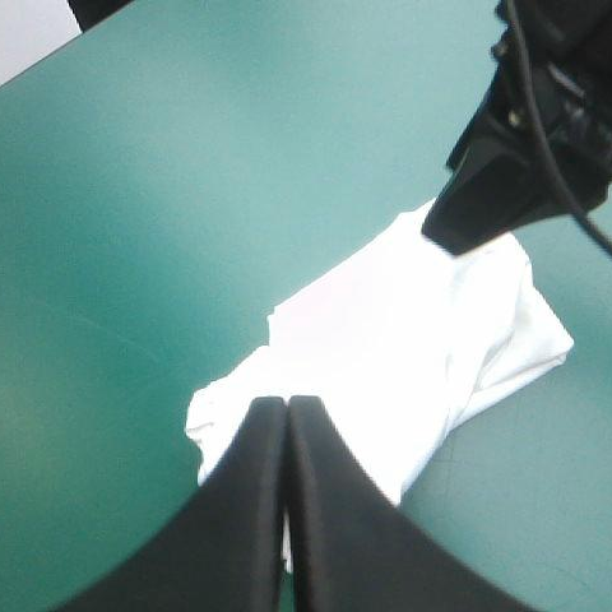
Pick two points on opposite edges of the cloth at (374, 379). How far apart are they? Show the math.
Real size ≈ 13.5 cm
Edge pixels: (299, 292), (434, 449)
Apparent size = √((434 − 299)² + (449 − 292)²) = 207 px
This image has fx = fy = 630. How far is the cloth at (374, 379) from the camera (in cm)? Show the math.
Depth = focal length × real size ÷ apparent size = 630 × 13.5 ÷ 207 = 41.1 cm
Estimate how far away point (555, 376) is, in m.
0.399
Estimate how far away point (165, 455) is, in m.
0.428
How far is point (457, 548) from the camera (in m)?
0.377
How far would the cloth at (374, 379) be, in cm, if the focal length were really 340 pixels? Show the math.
Depth = focal length × real size ÷ apparent size = 340 × 13.5 ÷ 207 = 22.2 cm
